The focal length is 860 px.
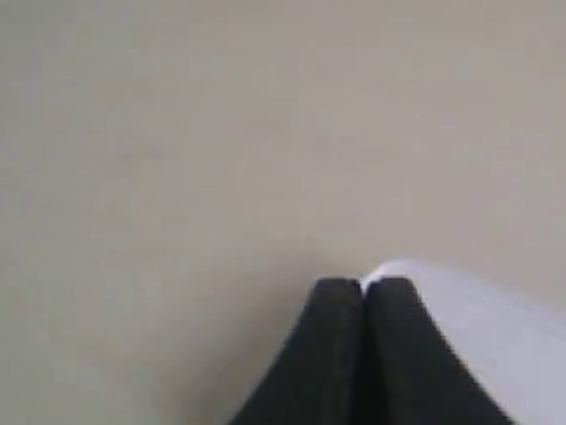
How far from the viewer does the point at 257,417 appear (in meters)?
0.085

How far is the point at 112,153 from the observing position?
720mm

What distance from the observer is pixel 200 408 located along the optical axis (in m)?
0.522

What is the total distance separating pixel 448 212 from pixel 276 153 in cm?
15.3

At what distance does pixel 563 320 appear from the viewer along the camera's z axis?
0.490m

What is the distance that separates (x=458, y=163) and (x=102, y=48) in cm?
40.5

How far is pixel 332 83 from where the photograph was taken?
710 mm

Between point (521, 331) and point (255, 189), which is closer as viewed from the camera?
point (521, 331)

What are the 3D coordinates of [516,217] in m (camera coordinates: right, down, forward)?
(0.151, 0.004, 0.554)

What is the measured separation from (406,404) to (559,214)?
0.489m

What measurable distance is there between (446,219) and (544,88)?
148 millimetres

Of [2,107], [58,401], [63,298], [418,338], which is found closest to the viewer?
[418,338]

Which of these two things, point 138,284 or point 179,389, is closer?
point 179,389

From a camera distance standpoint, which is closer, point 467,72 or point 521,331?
point 521,331

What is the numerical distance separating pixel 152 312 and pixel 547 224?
26.1cm

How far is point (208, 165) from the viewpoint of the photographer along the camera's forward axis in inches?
26.57

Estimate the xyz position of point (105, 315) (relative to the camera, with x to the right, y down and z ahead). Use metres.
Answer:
(-0.115, 0.066, 0.592)

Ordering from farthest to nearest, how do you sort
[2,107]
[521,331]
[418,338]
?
[2,107] → [521,331] → [418,338]

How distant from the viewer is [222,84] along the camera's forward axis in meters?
0.750

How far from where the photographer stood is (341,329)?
0.101m

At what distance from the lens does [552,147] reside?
1.931 feet

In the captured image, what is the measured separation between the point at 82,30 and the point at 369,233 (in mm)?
445

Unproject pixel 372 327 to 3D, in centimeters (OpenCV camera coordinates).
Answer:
(1.0, 1.3, 10.2)
